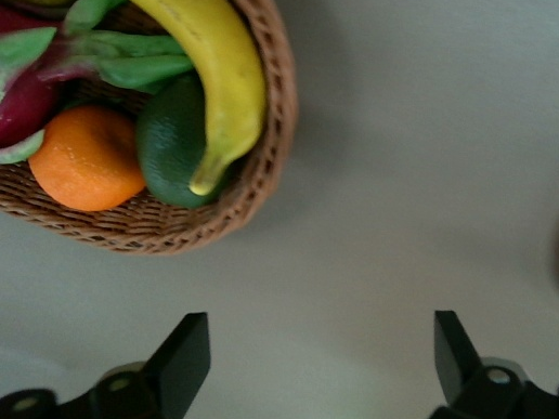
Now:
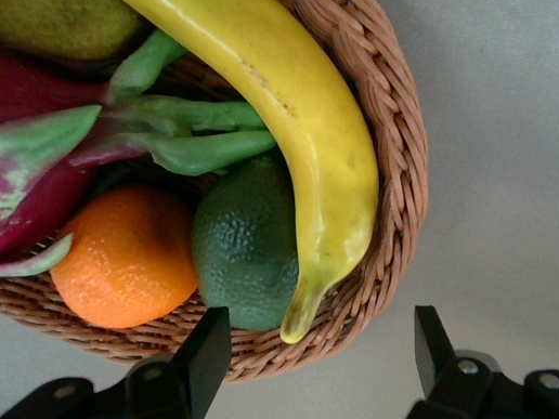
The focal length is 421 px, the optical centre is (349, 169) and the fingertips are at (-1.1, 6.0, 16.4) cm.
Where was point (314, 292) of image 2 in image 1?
[215, 160]
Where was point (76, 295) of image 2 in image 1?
[50, 180]
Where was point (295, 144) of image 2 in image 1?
[201, 60]
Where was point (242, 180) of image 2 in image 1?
[169, 92]
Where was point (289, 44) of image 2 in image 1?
out of view
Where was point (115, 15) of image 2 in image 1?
out of view
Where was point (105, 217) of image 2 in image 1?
[69, 122]
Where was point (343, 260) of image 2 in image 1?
[237, 140]
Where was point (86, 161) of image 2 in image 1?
[50, 77]
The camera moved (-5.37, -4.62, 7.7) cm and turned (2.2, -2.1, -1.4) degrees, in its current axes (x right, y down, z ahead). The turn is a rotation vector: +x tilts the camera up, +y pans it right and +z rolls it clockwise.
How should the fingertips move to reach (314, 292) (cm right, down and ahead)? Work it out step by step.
Match in image 1: (215, 160)
Lens distortion: small
Corrected for the turn = (215, 160) rotated by (-2.2, 2.1, 1.4) degrees = (232, 173)
Disparity in y = 173 − 292 = -119 px
Pixels from centre = 173 − 169 = 4 px
Depth = (focal length × move down − pixels from centre × move ahead) ÷ disparity = (421 × (-4.62) − 4 × 7.7) ÷ (-119) = (-1945.02 − 30.8) ÷ (-119) = -1975.82 ÷ (-119) = 16.6 cm
Right of the camera = (x − centre x) × depth ÷ focal length = (314 − 349) × 16.6 ÷ 421 = -1.4 cm
Down from the camera = (y − centre y) × depth ÷ focal length = (292 − 169) × 16.6 ÷ 421 = 4.8 cm
From the fingertips = (right, down, depth) − fingertips = (-1.4, 4.8, 16.6) − (-1.1, 6.0, 16.4) = (-0.3, -1.2, 0.2) cm
Is that point where the fingertips would close? maybe
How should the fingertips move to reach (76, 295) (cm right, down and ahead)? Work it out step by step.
Match in image 1: (50, 180)
Lens distortion: small
Corrected for the turn = (50, 180) rotated by (-2.2, 2.1, 1.4) degrees = (72, 189)
Disparity in y = 189 − 295 = -106 px
Pixels from centre = 189 − 169 = 20 px
Depth = (focal length × move down − pixels from centre × move ahead) ÷ disparity = (421 × (-4.62) − 20 × 7.7) ÷ (-106) = (-1945.02 − 154) ÷ (-106) = -2099.02 ÷ (-106) = 19.8 cm
Right of the camera ≈ -13.0 cm
Down from the camera ≈ 6.0 cm
From the fingertips = (right, down, depth) − fingertips = (-13.0, 6.0, 19.8) − (-1.1, 6.0, 16.4) = (-11.9, 0.0, 3.4) cm
Is that point where the fingertips would close? no
